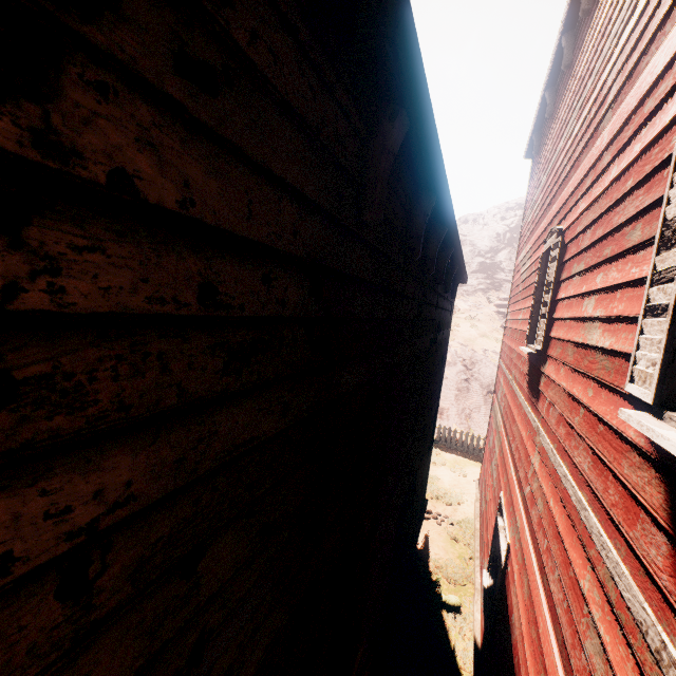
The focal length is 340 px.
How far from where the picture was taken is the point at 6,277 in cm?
47

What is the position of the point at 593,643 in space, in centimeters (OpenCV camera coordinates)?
(136, 163, 180)

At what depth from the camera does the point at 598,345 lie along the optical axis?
2.37 metres

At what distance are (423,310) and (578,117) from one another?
3201 millimetres

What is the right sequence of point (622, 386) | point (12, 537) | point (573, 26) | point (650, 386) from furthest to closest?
point (573, 26) > point (622, 386) > point (650, 386) > point (12, 537)

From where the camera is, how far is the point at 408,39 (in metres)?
1.21

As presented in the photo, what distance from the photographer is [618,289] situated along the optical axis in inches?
87.7

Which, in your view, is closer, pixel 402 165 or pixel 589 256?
pixel 402 165

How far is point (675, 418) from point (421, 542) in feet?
31.4

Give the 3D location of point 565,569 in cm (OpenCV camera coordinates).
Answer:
(158, 161, 235)

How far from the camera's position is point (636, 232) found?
206cm

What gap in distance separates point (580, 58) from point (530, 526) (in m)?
6.33

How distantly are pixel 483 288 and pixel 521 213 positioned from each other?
56.0 feet

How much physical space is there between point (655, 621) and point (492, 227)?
4871 centimetres

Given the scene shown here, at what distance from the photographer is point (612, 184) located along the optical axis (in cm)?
267

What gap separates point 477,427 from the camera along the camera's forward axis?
1761 cm

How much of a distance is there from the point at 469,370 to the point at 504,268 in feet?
73.4

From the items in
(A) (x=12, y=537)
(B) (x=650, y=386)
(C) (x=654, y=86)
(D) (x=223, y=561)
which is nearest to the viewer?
(A) (x=12, y=537)

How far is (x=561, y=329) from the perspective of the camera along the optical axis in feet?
11.5

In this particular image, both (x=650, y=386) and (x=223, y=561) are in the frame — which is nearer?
(x=223, y=561)

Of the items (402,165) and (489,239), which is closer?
(402,165)

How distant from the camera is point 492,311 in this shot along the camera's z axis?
2981 centimetres

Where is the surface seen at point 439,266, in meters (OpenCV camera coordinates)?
(1.38, -0.97, 4.59)
